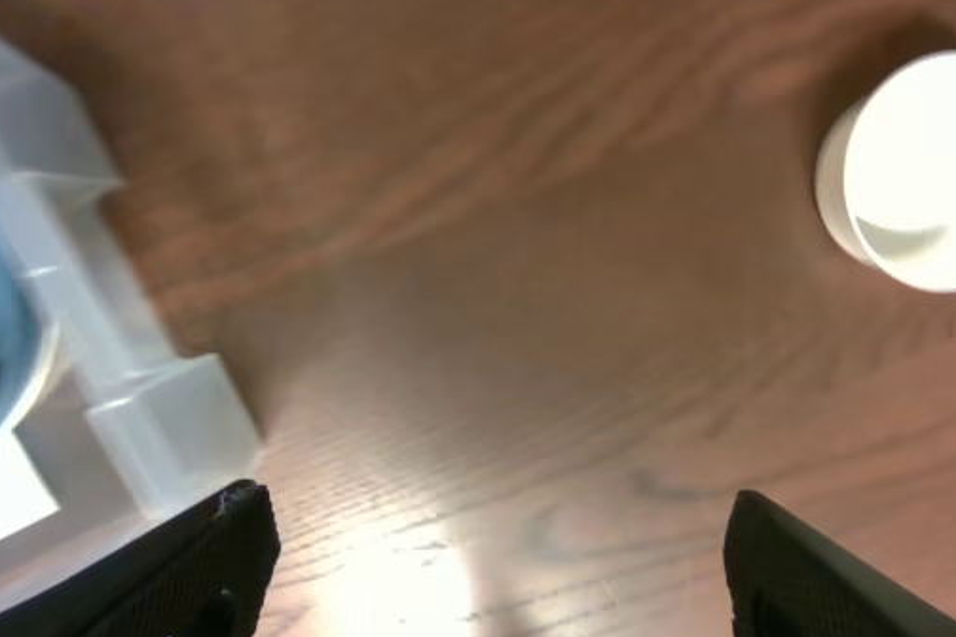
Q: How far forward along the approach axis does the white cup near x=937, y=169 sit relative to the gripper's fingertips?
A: Approximately 29.8 cm.
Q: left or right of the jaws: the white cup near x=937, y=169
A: Right.
